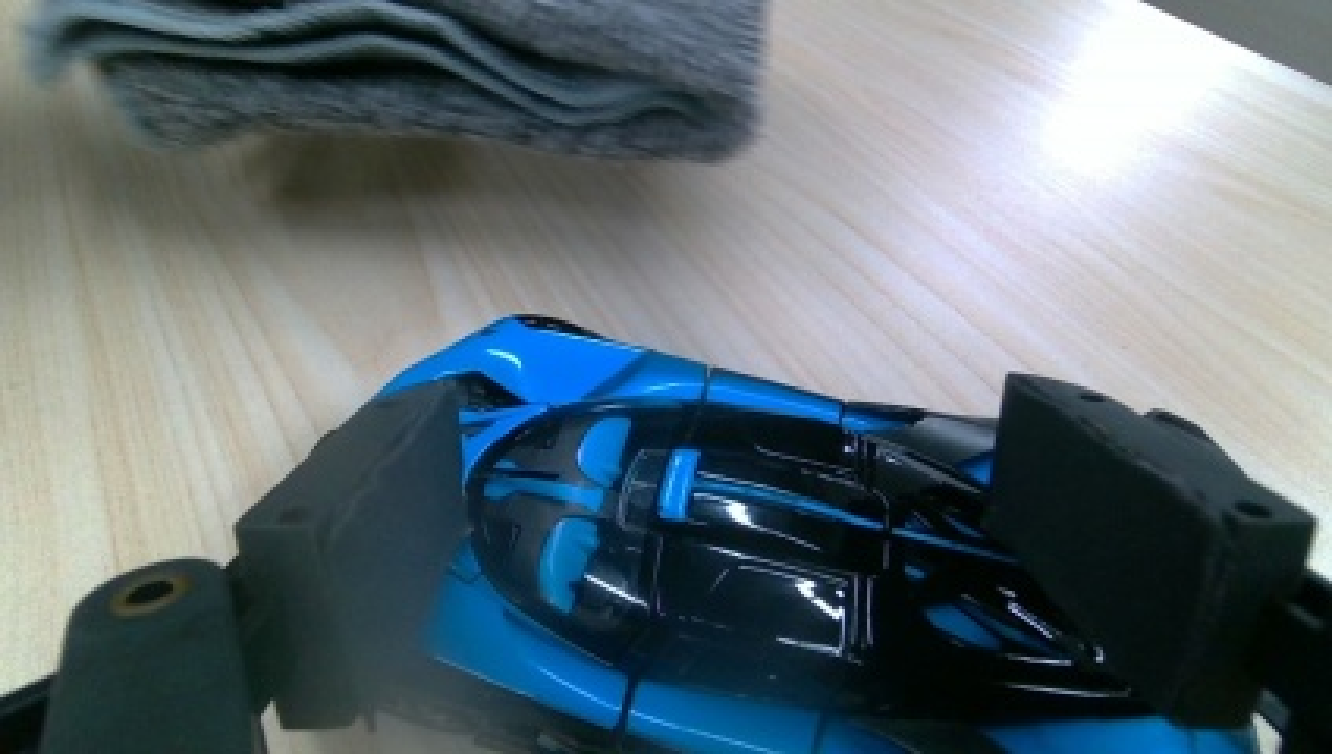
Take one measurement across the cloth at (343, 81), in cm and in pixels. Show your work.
True size ≈ 13.5 cm
Edge pixels: (102, 81), (758, 81)
Size in pixels = 758 - 102 = 656 px
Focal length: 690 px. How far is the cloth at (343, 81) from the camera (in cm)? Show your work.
Depth = focal length * true size / size in pixels = 690 * 13.5 / 656 = 14.2 cm
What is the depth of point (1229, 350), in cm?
16.9
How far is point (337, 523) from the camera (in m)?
0.061
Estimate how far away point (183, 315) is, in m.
0.154
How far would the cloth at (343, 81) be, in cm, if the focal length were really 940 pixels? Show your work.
Depth = focal length * true size / size in pixels = 940 * 13.5 / 656 = 19.3 cm
